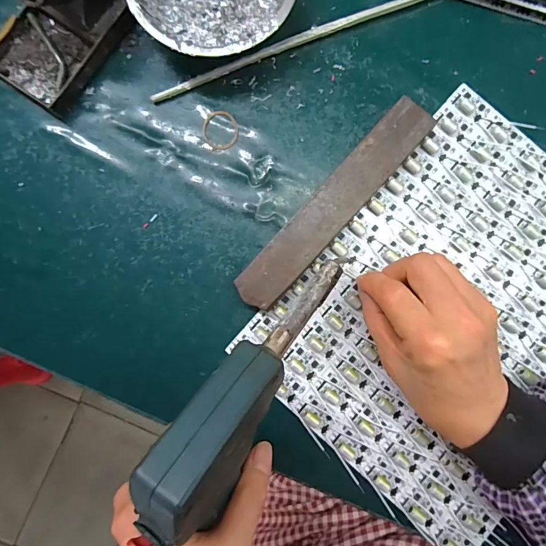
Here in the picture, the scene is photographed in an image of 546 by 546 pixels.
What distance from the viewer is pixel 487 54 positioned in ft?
0.93

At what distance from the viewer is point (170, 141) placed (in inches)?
11.75

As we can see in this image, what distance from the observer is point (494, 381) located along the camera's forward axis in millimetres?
213

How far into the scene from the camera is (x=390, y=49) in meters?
0.29

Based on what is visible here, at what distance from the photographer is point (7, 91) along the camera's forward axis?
304 mm

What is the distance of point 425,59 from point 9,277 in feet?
1.24

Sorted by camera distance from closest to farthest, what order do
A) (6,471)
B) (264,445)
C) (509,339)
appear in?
1. (264,445)
2. (509,339)
3. (6,471)

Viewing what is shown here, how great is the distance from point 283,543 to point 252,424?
258mm

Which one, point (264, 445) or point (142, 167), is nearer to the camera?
point (264, 445)

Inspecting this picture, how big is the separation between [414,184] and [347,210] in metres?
0.06

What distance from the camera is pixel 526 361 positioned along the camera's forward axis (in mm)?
271

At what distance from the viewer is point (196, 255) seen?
0.963 ft

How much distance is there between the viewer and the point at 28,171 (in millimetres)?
303

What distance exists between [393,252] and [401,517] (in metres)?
0.20

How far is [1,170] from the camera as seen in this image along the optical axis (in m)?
0.30

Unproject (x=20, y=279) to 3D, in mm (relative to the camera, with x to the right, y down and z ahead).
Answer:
(-194, 4, 303)

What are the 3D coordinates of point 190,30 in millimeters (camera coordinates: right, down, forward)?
(-63, -194, 290)

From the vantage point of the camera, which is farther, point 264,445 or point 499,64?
point 499,64

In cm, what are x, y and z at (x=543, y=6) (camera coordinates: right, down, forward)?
(22.2, -21.8, 27.3)

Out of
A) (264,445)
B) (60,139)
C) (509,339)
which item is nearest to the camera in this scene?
(264,445)

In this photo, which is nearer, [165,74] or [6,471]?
[165,74]

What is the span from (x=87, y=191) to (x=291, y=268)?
0.17m

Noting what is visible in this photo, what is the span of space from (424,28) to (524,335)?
0.868 feet
